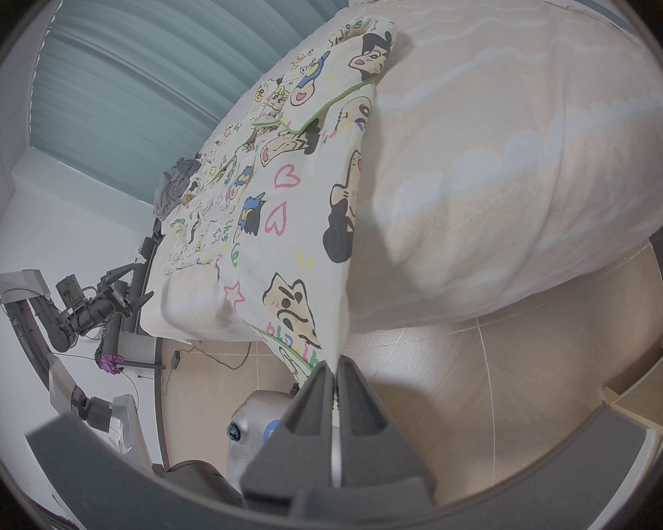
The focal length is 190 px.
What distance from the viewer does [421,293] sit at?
126 millimetres

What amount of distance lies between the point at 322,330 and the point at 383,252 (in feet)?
0.177

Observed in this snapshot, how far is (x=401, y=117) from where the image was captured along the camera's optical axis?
0.097 m

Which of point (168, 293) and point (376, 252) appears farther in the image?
point (168, 293)

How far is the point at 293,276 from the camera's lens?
0.097 meters

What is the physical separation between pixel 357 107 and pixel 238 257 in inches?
4.99

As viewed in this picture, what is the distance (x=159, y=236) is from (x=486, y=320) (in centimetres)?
134.5

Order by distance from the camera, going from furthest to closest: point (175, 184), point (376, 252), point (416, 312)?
point (175, 184)
point (416, 312)
point (376, 252)

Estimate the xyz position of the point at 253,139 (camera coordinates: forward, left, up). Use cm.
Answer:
(24.8, 11.8, 19.0)

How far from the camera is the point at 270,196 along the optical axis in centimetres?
12.4

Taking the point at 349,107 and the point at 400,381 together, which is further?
the point at 400,381

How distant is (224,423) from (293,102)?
1.301m

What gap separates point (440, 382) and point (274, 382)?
58.1 cm

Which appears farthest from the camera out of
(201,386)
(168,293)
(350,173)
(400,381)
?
(201,386)

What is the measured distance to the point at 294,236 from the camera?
0.327 feet

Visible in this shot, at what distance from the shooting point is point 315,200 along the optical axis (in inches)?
3.63

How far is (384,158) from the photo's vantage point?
3.86 inches

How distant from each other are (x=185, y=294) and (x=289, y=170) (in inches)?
10.51

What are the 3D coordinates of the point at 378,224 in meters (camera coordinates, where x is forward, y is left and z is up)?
(0.100, -0.025, 0.021)

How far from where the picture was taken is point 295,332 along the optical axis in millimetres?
101

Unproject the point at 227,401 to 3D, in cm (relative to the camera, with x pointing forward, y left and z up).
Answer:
(80.0, 53.4, -71.0)

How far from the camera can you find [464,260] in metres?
0.100

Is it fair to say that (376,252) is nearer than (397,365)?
Yes
